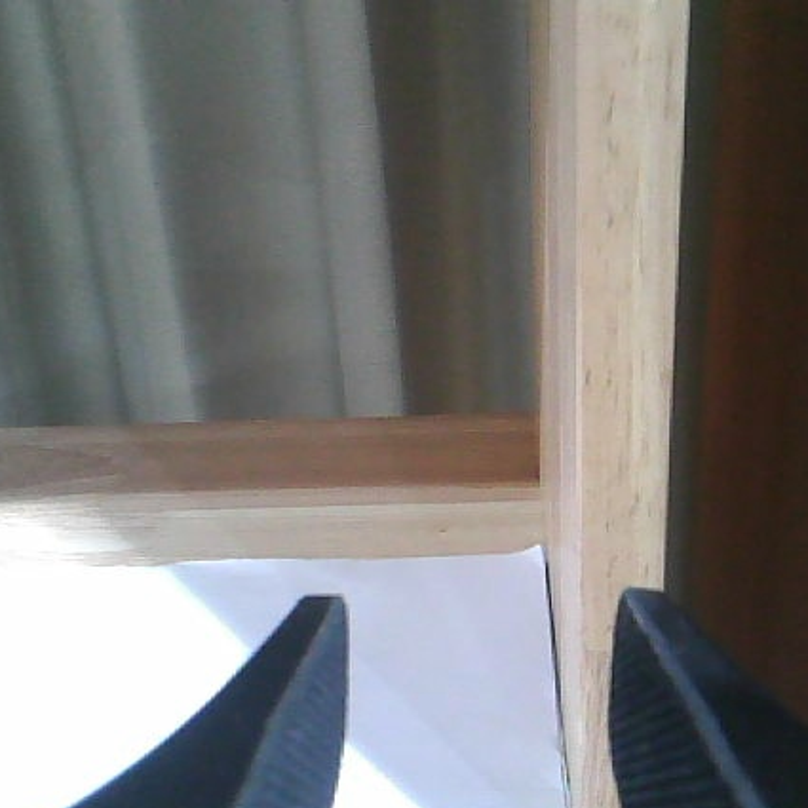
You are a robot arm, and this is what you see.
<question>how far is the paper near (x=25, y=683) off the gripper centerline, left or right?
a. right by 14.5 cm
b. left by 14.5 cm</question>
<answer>b</answer>
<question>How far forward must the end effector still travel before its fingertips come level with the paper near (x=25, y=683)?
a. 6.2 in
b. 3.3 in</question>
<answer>a</answer>
